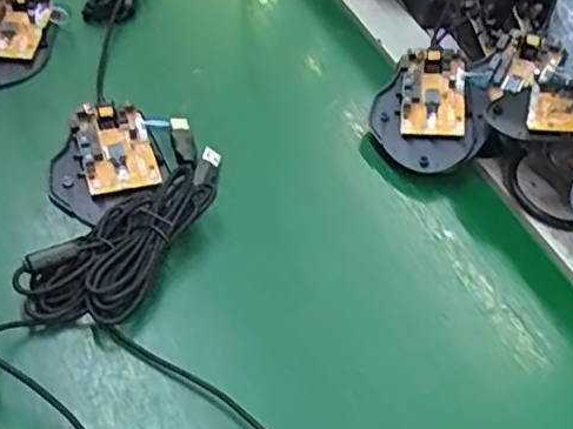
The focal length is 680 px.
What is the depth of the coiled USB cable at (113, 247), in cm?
39.7
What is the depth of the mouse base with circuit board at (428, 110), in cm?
48.5
